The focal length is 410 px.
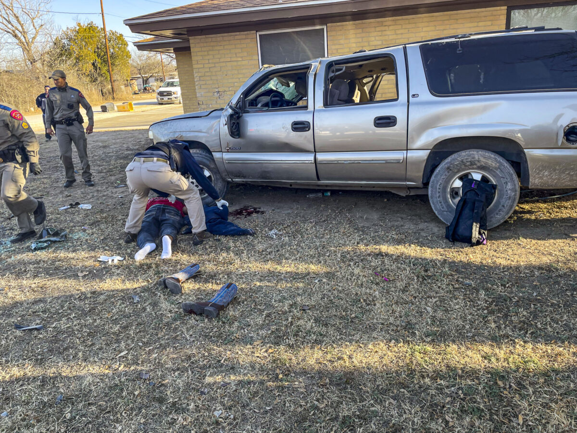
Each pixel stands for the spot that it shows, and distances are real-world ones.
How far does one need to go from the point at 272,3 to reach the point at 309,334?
7.11 metres

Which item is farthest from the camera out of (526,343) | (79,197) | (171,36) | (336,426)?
(171,36)

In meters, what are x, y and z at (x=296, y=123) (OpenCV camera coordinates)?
(0.10, -1.15, 5.06)

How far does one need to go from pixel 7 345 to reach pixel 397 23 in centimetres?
823

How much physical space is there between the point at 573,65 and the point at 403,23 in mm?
4846

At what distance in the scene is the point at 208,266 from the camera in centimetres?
420

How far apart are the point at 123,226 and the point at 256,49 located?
5.14 metres

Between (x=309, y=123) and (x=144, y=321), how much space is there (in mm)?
2944

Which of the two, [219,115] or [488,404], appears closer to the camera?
[488,404]

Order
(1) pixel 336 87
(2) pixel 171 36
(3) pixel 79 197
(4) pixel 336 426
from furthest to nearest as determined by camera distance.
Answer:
(2) pixel 171 36, (3) pixel 79 197, (1) pixel 336 87, (4) pixel 336 426

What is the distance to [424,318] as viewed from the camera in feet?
10.3

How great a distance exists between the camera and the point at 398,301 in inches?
133

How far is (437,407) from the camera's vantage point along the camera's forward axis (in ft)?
7.71

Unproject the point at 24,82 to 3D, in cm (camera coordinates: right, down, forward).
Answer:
(-1773, -897, 2762)

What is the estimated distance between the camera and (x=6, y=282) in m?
4.17

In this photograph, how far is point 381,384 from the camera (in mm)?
2537

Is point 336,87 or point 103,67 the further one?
point 103,67

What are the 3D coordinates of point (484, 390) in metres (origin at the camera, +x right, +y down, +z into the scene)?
(1.16, 1.03, 2.43)

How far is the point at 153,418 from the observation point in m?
2.41

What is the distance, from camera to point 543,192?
571cm

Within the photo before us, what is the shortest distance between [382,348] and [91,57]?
41.0 m

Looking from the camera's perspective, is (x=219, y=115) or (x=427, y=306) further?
(x=219, y=115)

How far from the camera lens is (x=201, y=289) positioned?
12.4 ft
